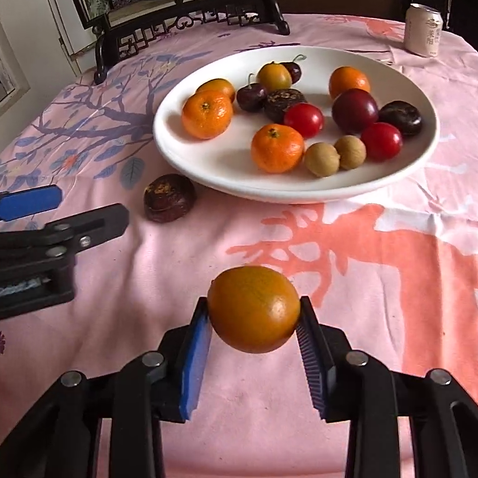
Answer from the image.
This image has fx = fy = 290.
Prompt: Measure the width of the smooth round orange fruit from the image. Report lengths in metres. Format: JSON
Response: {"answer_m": 0.036}

Prompt: How far away from the viewer does the white oval plate sit? Report lengths in metres. Format: JSON
Response: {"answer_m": 0.168}

Prompt: Between the white oval plate located at (422, 153) and the smooth round orange fruit located at (254, 309), how far is it? Report lengths in metres. Format: JSON
Response: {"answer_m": 0.157}

Prompt: what depth is the smooth round orange fruit at
Report lengths in metres. Format: JSON
Response: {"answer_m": 0.102}

